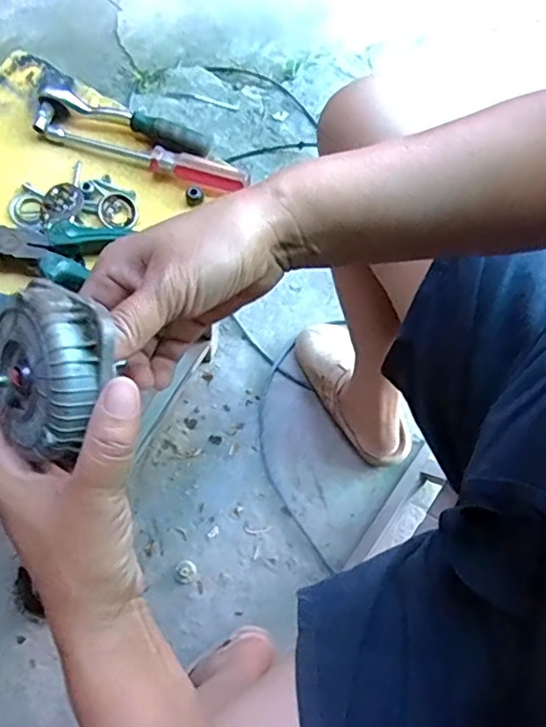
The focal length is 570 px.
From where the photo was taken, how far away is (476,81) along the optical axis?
130.3cm

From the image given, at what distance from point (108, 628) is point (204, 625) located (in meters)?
0.576

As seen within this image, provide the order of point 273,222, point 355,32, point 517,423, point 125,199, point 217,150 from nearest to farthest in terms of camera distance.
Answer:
1. point 273,222
2. point 517,423
3. point 125,199
4. point 217,150
5. point 355,32

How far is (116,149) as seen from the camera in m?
0.508

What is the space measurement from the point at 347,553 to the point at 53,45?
107.8 centimetres

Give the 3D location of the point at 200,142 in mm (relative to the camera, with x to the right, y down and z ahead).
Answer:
(-62, -187, 501)

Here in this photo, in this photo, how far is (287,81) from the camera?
109.4 centimetres

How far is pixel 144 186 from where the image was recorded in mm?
503

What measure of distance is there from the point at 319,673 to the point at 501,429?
224 millimetres

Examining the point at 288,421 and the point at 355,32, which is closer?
the point at 288,421

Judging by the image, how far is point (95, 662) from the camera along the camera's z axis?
256 millimetres

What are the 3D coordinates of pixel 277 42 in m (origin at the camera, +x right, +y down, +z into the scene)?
(0.009, -0.627, 1.167)

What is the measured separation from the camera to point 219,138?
104.6cm

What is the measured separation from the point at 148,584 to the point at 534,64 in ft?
4.226

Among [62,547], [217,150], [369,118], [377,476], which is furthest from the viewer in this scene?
[217,150]

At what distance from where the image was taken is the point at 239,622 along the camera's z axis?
2.559 feet

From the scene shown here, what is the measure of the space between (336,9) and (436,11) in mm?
213

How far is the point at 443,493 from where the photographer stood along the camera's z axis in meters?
0.561

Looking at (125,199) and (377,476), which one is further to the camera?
(377,476)

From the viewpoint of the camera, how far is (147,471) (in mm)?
837

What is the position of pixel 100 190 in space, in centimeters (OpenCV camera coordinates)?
(-14.6, -14.5, 49.1)

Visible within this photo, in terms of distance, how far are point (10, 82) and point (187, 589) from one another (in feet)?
2.103

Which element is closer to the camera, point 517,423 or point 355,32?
point 517,423
